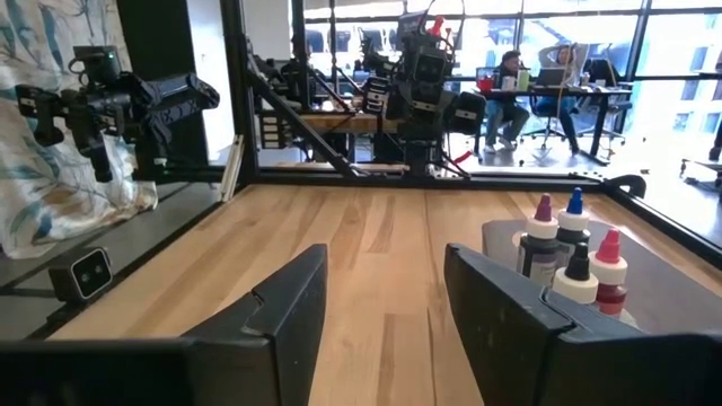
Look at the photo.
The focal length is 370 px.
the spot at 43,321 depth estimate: 0.38 m
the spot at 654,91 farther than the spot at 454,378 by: 3.72 m
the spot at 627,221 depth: 0.59 m
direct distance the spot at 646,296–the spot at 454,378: 0.25 m
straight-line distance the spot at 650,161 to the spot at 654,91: 0.92 m
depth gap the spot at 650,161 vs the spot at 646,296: 3.32 m
